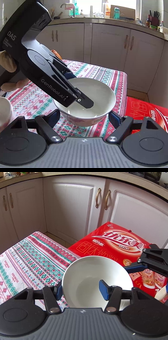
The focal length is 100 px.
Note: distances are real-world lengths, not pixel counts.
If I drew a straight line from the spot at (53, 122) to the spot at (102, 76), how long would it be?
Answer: approximately 0.33 meters
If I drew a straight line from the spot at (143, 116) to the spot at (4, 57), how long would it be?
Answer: approximately 0.35 meters
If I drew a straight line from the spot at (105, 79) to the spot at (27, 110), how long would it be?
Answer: approximately 0.31 meters
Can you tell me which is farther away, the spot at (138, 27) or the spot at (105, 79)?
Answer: the spot at (138, 27)
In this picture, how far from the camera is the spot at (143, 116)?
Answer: approximately 0.24 meters
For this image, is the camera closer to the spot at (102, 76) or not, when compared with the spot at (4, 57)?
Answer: nope
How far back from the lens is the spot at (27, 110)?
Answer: approximately 0.24 meters
